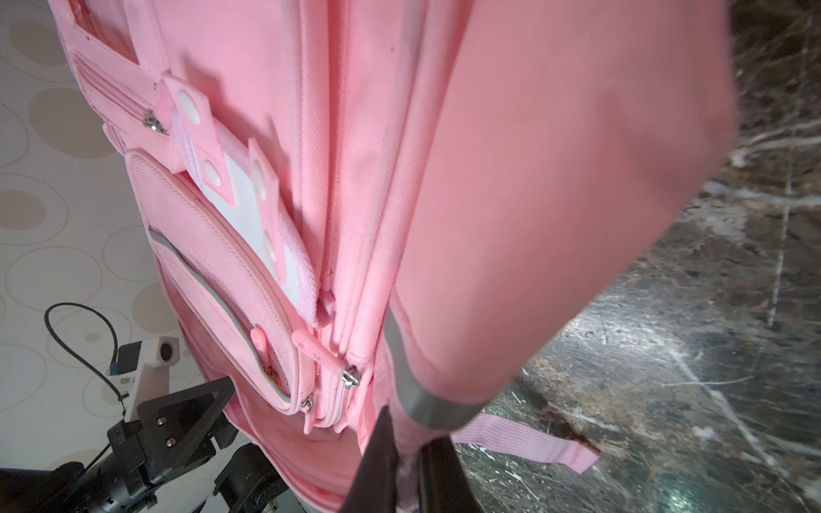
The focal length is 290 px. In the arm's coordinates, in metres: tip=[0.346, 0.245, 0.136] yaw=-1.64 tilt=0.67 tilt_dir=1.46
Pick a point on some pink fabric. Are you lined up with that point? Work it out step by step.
Pink fabric: at (491, 431)
Where the gripper would land, going straight down: (531, 271)
Error right in the picture ≈ -0.005 m
Error up in the picture ≈ -0.145 m
Picture right, in the arm's axes = (cos(yaw), sin(yaw)) = (cos(-1.64), sin(-1.64)) = (-0.069, -0.998)
Picture up, in the arm's axes = (-sin(yaw), cos(yaw)) = (0.998, -0.069)
Move = error right × picture right + error up × picture up = -0.005 × (-0.069, -0.998) + (-0.145) × (0.998, -0.069) = (-0.144, 0.015) m
Goal = tip + move = (0.346, 0.245) + (-0.144, 0.015) = (0.202, 0.260) m
Length of the move = √((-0.144)² + 0.015²) = 0.145 m
Lined up (within 0.02 m)? 0.145 ≥ 0.02, so no
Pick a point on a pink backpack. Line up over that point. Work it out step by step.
Pink backpack: at (297, 152)
Where the gripper would land, going straight down: (531, 271)
Error right in the picture ≈ -0.043 m
Error up in the picture ≈ 0.075 m
Picture right, in the arm's axes = (cos(yaw), sin(yaw)) = (cos(-1.64), sin(-1.64)) = (-0.069, -0.998)
Picture up, in the arm's axes = (-sin(yaw), cos(yaw)) = (0.998, -0.069)
Move = error right × picture right + error up × picture up = -0.043 × (-0.069, -0.998) + 0.075 × (0.998, -0.069) = (0.078, 0.038) m
Goal = tip + move = (0.346, 0.245) + (0.078, 0.038) = (0.424, 0.283) m
Length of the move = √(0.078² + 0.038²) = 0.087 m
Lined up to begin with (within 0.02 m)? 0.087 ≥ 0.02, so no
